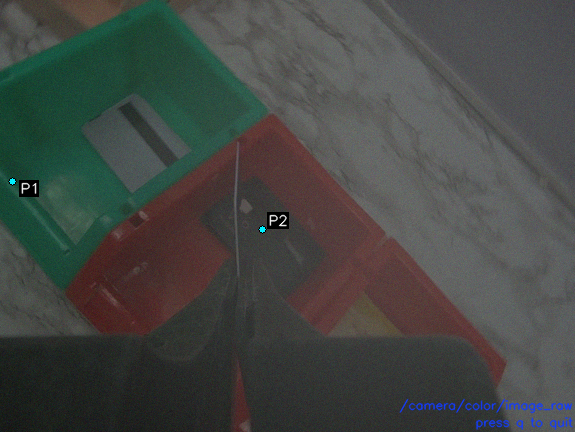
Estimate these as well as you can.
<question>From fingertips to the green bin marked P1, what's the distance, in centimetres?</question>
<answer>18.6 centimeters</answer>
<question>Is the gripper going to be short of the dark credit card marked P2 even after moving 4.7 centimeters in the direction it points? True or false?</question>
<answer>True</answer>
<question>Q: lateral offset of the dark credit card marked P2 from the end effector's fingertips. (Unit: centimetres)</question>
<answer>Right by 1.0 centimeters</answer>
